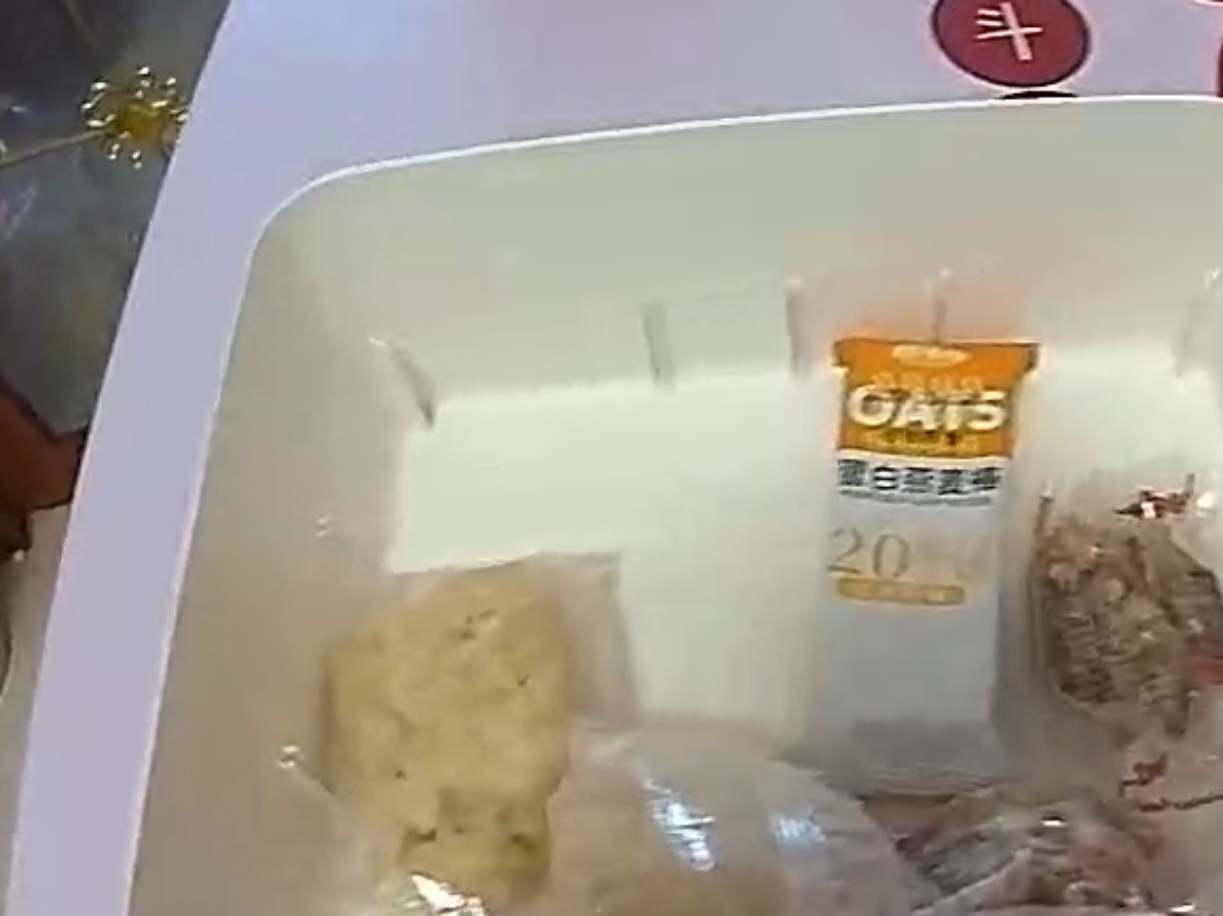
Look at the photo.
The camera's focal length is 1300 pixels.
**Question:** If a bug swapped left and right in a detector, which object would it wrongly call the right one, the small nut-cluster packet at pixel 1137,608 or the orange-and-white oat bar pack?
**Answer:** the orange-and-white oat bar pack

**Question:** Is the small nut-cluster packet at pixel 1137,608 closer to the image's left edge than to its right edge?
**Answer:** no

**Question:** Swinging the camera right or left: which one points it more away from the orange-and-white oat bar pack?
**Answer:** left

